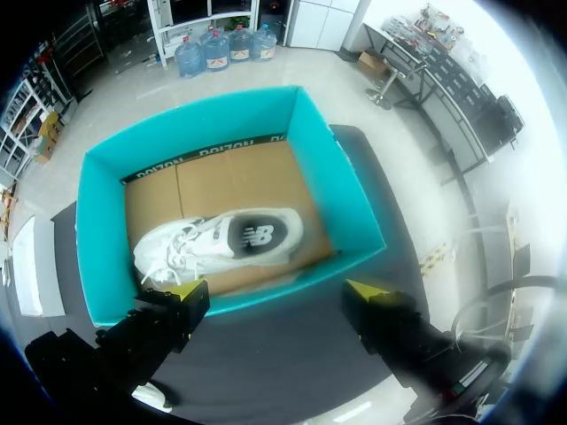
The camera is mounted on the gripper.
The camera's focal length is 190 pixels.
By my estimate, point (138,140) is 23.7 cm from the camera.
The estimated distance from point (123,205) to point (138,140) is 15.8 cm.
Point (385,153) appears at a camera distance of 147.0 cm.
Out of point (397,88) and point (262,156), closest to the camera is point (262,156).
The distance separating point (397,88) and point (179,150) is roughly 311.7 cm.
